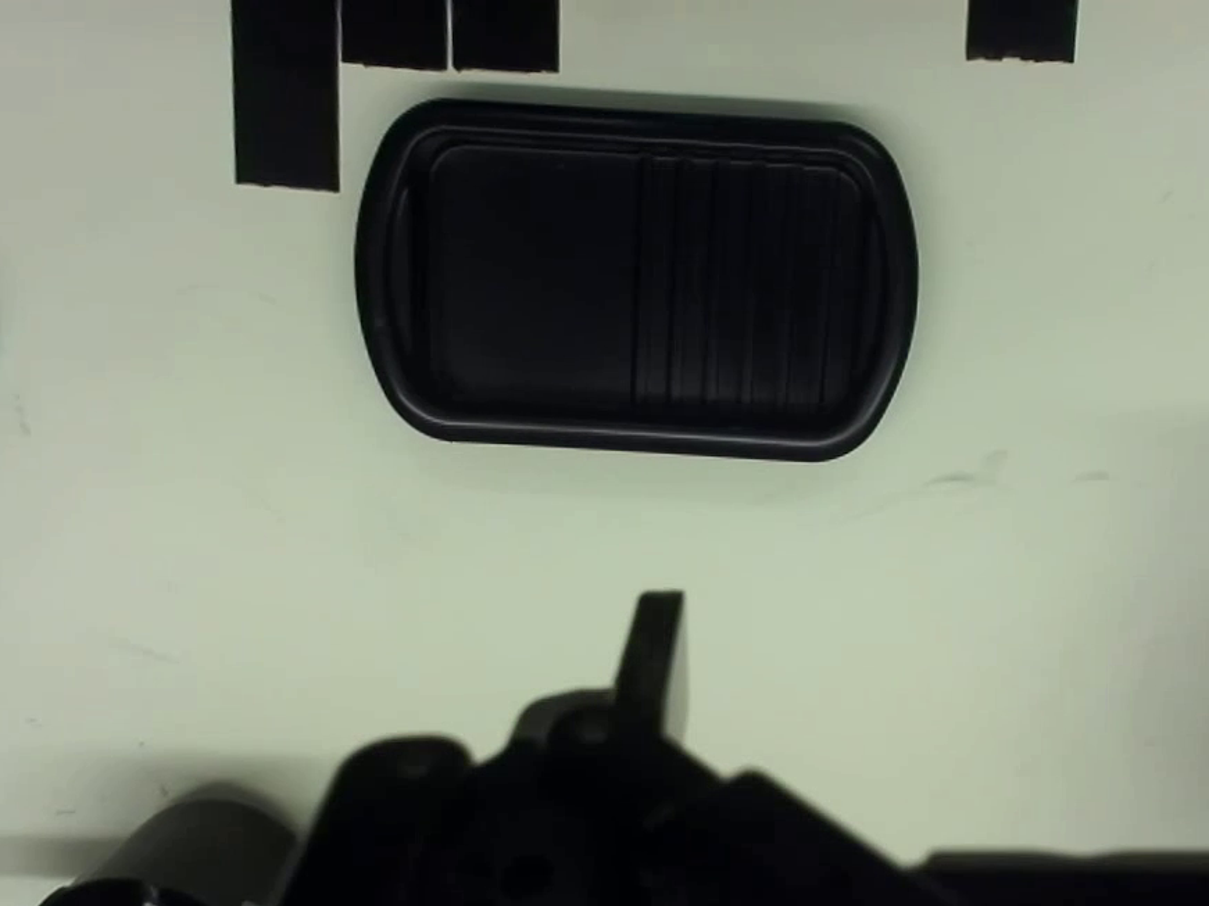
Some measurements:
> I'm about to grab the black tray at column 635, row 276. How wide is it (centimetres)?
Probably around 15.4 cm.
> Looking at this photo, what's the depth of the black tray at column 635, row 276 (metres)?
0.490 m or so.
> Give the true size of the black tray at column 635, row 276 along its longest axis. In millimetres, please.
257 mm end to end.
